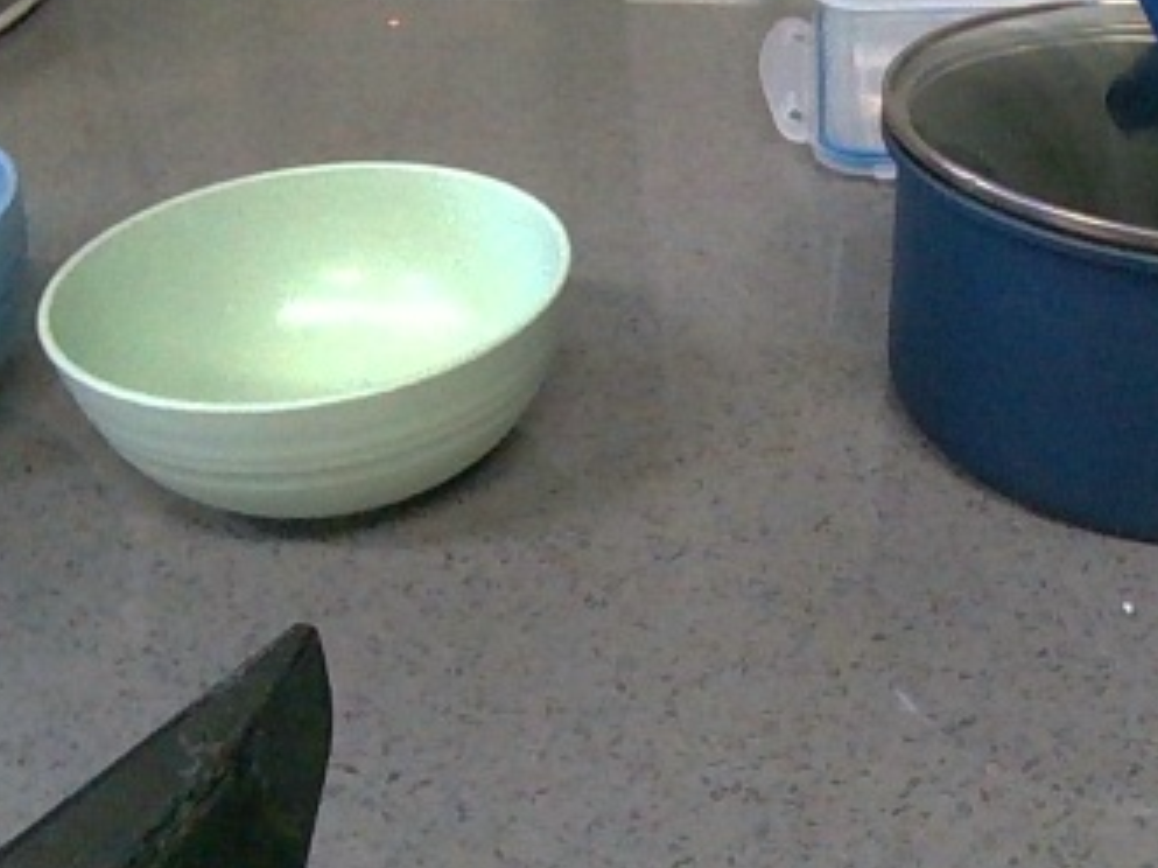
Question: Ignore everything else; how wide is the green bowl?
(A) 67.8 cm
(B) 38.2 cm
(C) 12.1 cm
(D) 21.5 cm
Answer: C

